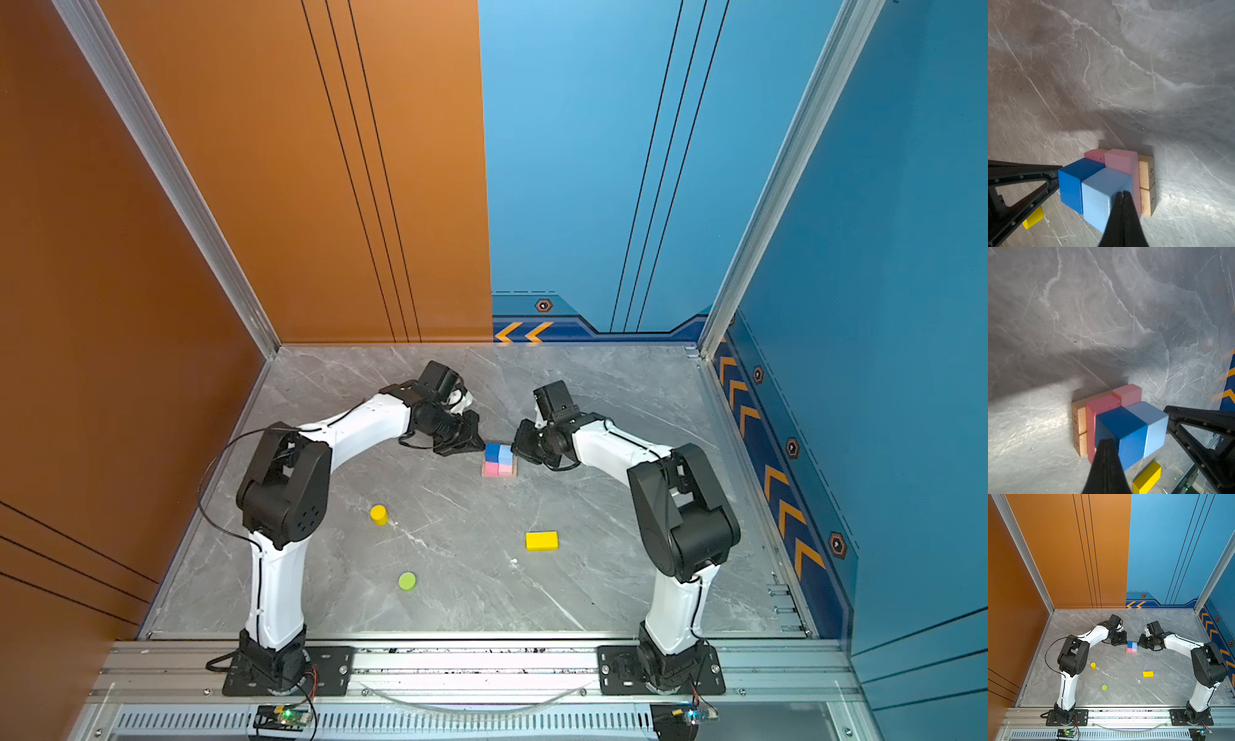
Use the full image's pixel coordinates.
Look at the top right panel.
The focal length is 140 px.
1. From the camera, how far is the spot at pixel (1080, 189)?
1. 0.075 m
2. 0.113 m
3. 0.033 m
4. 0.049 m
2
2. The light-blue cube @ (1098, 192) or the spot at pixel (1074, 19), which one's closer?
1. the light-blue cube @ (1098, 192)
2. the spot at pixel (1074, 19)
1
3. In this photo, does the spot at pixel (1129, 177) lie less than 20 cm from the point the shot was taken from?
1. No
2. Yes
2
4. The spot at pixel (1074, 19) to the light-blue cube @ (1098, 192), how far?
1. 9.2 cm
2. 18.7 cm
2
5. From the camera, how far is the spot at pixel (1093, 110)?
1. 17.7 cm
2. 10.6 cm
1
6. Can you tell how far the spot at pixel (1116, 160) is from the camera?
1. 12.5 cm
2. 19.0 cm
1
